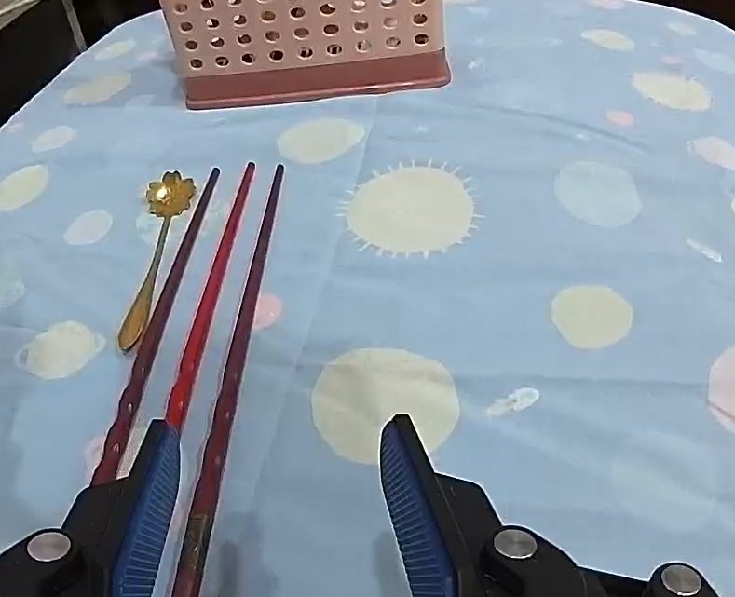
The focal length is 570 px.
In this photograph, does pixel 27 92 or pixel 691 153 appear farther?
pixel 27 92

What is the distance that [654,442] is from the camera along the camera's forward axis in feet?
0.614

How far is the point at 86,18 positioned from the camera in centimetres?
69.7

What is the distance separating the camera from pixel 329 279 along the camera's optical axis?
25.5 centimetres

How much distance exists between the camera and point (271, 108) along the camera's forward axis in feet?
1.192

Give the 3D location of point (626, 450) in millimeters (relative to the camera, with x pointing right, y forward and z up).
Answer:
(94, 187, -53)

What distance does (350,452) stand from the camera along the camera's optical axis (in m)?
0.198

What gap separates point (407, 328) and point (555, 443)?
0.076 metres

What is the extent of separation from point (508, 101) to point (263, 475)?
10.71 inches

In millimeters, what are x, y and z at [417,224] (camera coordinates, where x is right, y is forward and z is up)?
(24, 273, 35)

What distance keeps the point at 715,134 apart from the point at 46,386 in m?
0.407

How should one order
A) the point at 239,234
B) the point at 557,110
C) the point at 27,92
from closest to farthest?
1. the point at 239,234
2. the point at 557,110
3. the point at 27,92

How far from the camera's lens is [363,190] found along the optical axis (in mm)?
295

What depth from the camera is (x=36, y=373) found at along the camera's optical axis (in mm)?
228

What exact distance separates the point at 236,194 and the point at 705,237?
24.6cm

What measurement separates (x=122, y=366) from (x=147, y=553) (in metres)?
0.160

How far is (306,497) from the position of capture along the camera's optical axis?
18.7 centimetres

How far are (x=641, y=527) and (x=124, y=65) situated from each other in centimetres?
51.3

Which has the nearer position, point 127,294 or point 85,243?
point 127,294

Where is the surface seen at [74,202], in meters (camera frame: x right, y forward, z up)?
(-0.176, 0.315, 0.059)

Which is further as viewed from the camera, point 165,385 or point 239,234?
point 239,234

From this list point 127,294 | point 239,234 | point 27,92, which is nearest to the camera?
point 127,294

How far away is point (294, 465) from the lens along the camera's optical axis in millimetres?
195
